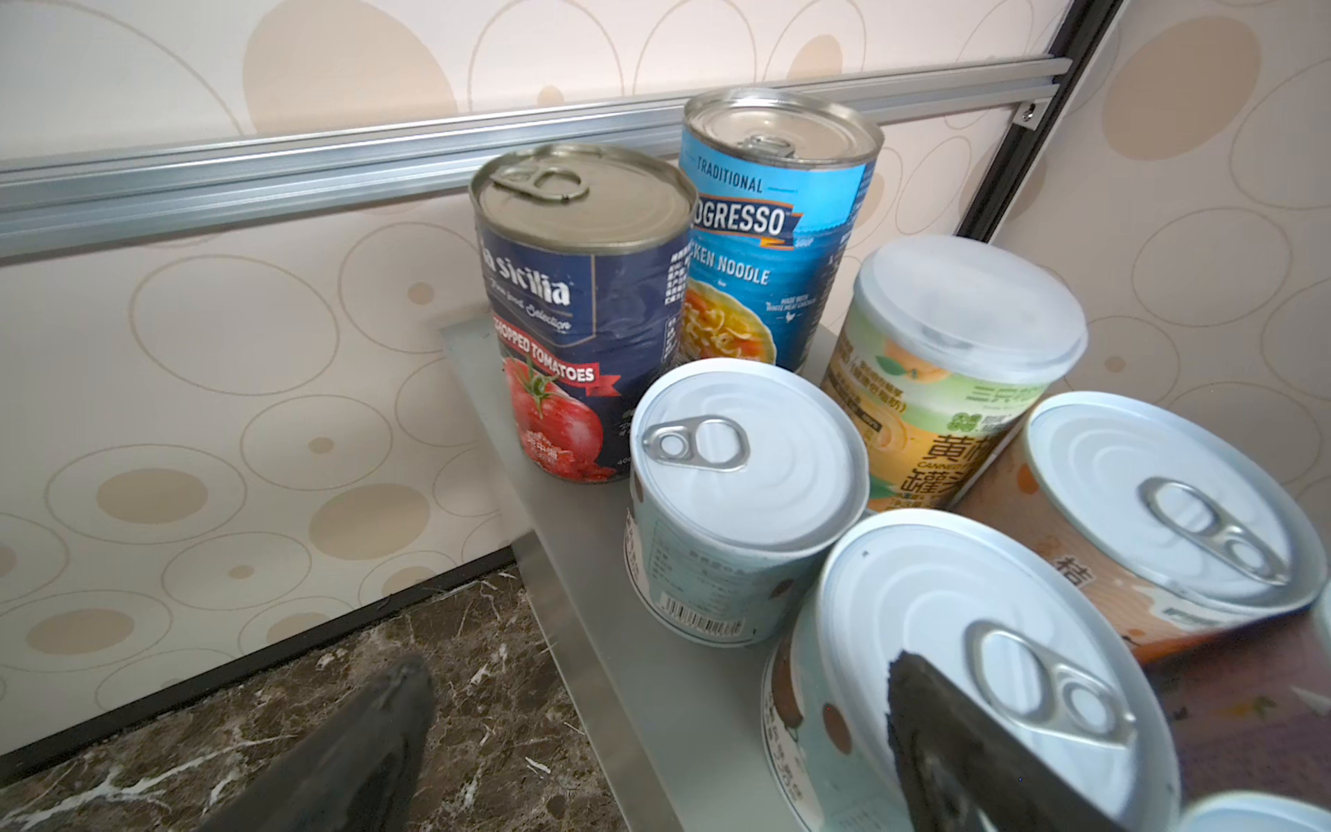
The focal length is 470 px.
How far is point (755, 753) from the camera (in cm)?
14.6
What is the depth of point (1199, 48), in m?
0.414
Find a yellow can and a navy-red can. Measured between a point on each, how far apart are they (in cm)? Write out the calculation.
Yellow can: pixel (963, 331), depth: about 15.1 cm
Navy-red can: pixel (584, 212), depth: about 14.8 cm
Offset in the image plane: about 12.7 cm
Depth offset = 15.1 - 14.8 = 0.3 cm
Straight-line distance = sqrt(offset in the image plane^2 + depth offset^2) = sqrt(12.7^2 + 0.3^2) = 12.7 cm
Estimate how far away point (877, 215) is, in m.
0.530
